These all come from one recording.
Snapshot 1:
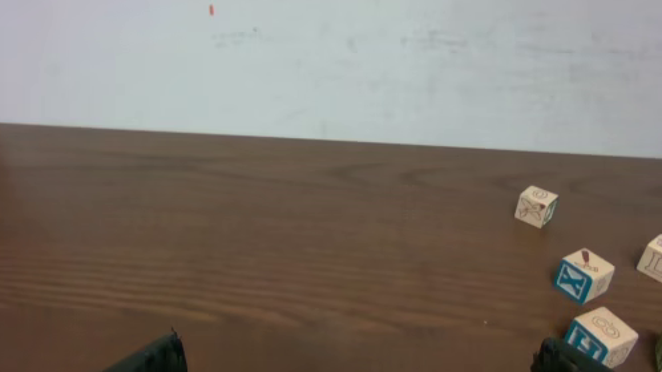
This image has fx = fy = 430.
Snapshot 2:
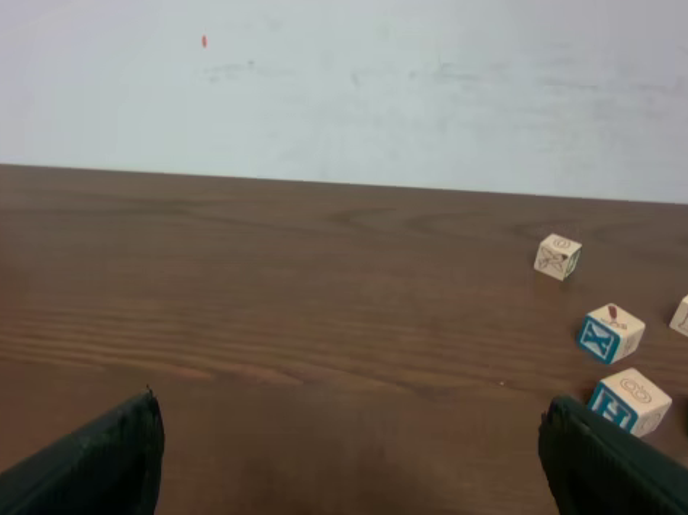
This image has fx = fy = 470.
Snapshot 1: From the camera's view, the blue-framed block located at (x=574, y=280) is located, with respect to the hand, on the right.
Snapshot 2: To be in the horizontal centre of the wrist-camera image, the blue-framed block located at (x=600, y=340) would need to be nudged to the left.
